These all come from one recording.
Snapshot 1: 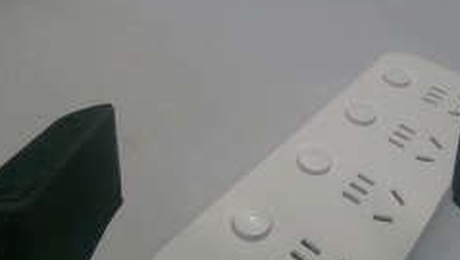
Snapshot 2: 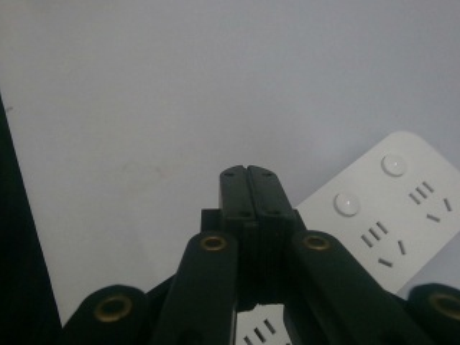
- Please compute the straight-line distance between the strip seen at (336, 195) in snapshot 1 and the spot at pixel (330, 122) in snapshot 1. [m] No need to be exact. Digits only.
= 0.04
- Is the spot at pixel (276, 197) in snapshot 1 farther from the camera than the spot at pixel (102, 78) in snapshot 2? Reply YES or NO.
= NO
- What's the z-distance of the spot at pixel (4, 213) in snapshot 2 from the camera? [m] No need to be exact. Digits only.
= 0.21
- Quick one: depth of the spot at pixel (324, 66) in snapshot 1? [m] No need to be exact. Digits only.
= 0.29
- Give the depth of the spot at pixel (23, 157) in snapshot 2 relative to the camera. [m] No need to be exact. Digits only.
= 0.21
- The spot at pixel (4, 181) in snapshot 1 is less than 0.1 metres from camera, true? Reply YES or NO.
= YES
